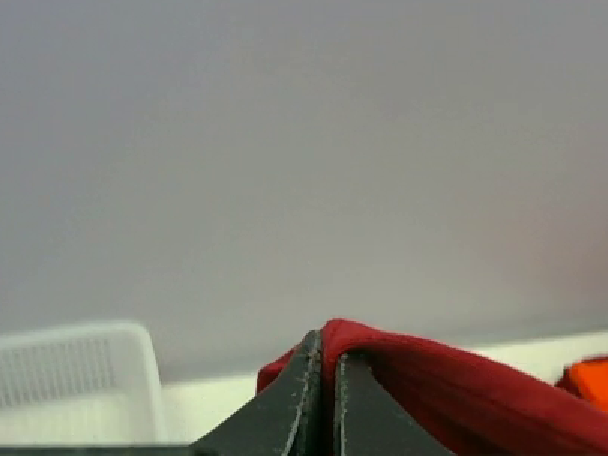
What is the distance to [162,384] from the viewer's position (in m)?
0.83

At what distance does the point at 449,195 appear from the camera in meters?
0.76

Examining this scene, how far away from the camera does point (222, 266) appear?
0.75m

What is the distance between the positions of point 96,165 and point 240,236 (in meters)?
0.18

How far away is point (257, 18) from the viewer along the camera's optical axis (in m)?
0.58

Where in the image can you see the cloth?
(470, 395)

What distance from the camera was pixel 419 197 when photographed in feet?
2.47

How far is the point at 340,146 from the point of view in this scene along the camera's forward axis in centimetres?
68.5

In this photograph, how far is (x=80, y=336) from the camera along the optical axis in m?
0.75

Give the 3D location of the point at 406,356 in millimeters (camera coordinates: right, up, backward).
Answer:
(22, -28, -124)

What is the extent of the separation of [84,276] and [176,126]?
0.734 feet

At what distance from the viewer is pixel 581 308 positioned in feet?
3.21

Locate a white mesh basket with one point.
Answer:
[20,384]

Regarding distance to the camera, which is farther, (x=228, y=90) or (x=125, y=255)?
(x=125, y=255)

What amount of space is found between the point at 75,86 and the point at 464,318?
644mm

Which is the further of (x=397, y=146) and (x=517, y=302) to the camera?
(x=517, y=302)

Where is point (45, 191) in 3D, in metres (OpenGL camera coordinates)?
(-0.270, 0.037, -0.644)

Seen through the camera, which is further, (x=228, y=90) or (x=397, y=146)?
(x=397, y=146)

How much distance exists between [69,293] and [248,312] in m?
0.22
